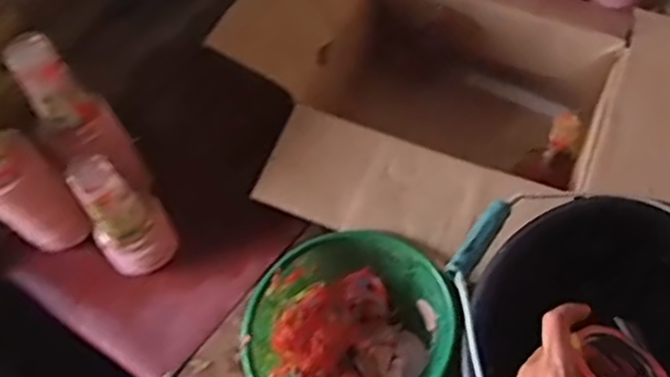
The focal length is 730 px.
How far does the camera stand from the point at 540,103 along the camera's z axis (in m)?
0.947

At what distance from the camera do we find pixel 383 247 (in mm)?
788

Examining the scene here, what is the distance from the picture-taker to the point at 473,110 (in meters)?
0.988

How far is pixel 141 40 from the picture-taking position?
3.111 feet

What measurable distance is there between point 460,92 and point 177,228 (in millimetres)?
402

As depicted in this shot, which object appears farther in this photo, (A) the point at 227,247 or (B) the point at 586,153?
(A) the point at 227,247

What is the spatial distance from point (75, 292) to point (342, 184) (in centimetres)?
34.1

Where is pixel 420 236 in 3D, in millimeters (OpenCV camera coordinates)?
(91, 50, 766)

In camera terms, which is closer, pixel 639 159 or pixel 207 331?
pixel 639 159

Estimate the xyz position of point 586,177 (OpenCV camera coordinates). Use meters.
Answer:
(0.289, -0.011, 0.813)

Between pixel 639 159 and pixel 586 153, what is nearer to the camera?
pixel 639 159

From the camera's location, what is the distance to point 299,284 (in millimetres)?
806

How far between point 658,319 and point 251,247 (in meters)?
0.495

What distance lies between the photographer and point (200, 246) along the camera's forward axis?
95.1 cm

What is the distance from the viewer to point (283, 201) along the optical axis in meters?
0.830

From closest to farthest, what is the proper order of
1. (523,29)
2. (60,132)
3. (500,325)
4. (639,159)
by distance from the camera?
(500,325)
(639,159)
(60,132)
(523,29)

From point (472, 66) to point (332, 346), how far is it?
40.8 centimetres

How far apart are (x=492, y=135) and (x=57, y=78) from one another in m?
0.541

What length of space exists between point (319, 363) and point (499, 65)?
1.438ft

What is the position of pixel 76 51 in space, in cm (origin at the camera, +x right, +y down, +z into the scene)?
(-30.2, -16.4, 91.8)

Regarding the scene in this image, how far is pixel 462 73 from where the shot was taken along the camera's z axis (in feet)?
3.169

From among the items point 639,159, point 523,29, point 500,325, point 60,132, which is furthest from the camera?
point 523,29

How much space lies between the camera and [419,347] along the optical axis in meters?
0.814
